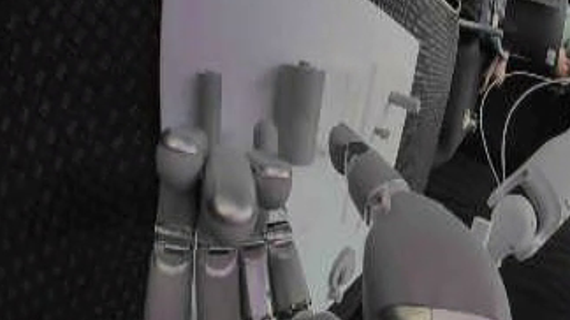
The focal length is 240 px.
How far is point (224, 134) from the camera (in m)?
0.156
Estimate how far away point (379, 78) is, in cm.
28.5
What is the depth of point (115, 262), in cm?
12.0
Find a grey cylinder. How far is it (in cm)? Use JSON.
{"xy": [298, 87], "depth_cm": 17.1}
